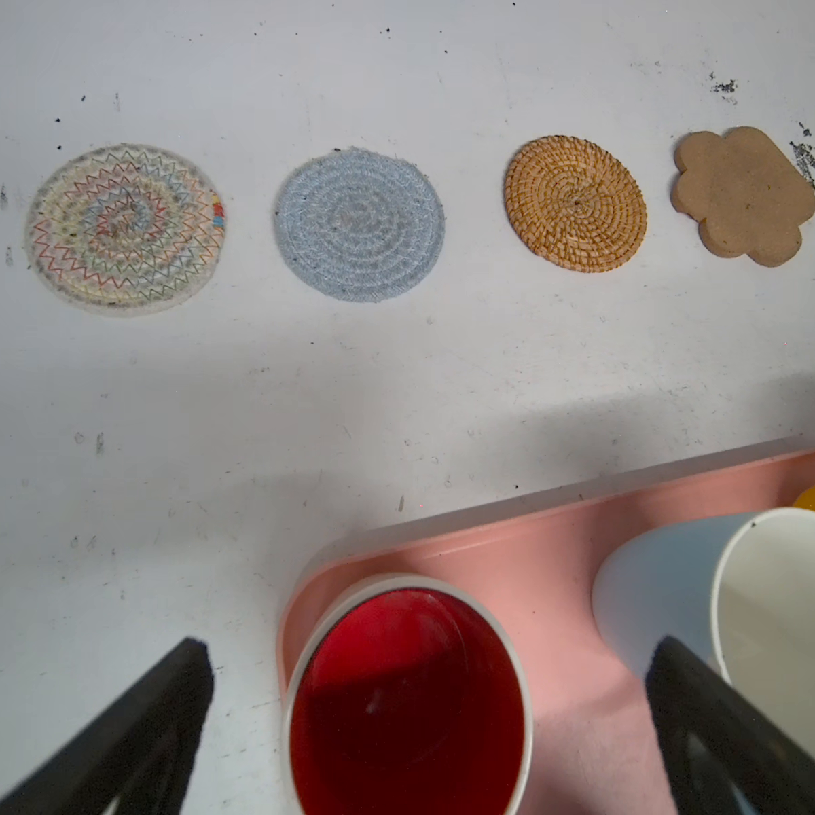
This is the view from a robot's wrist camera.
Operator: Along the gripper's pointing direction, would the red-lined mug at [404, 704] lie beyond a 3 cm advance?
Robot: Yes
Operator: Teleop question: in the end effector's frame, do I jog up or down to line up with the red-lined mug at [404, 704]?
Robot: Down
